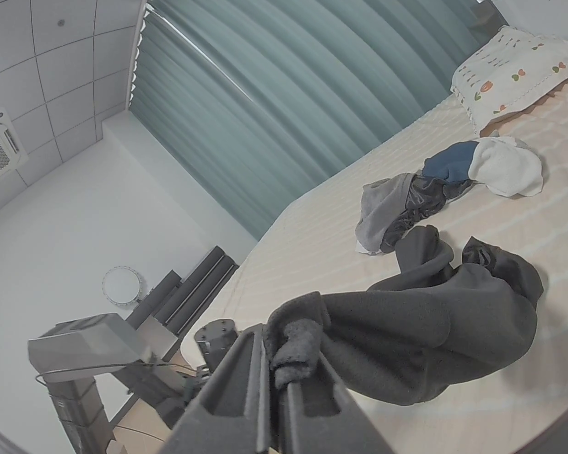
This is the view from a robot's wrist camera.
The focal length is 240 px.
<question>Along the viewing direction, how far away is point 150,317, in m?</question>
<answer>About 2.654 metres.</answer>
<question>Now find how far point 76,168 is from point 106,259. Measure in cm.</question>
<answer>About 139.3 centimetres.</answer>
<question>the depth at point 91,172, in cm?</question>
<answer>About 266.4 centimetres.</answer>
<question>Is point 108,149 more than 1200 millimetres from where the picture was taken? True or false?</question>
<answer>True.</answer>
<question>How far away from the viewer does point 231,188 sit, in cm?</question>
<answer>About 285.6 centimetres.</answer>
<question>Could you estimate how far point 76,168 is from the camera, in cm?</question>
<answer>About 254.3 centimetres.</answer>
